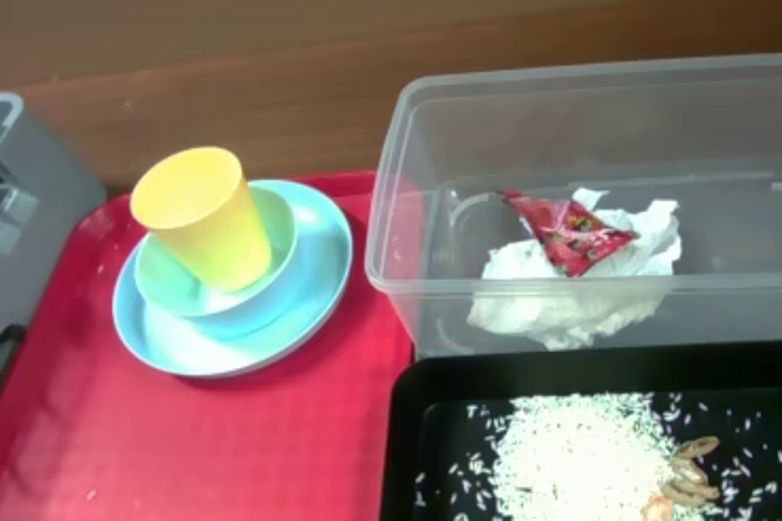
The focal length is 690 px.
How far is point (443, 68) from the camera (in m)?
0.645
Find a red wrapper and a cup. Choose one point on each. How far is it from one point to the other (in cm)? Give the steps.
Red wrapper: pixel (575, 236), depth: about 45.3 cm
Cup: pixel (193, 206), depth: about 45.7 cm
Gap across the image: about 25.4 cm
Depth gap = 45.7 - 45.3 = 0.4 cm
Distance = sqrt(gap across the image^2 + depth gap^2) = sqrt(25.4^2 + 0.4^2) = 25.4 cm
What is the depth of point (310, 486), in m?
0.436
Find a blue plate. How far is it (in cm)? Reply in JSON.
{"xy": [166, 342], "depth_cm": 50.0}
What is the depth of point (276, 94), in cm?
65.8
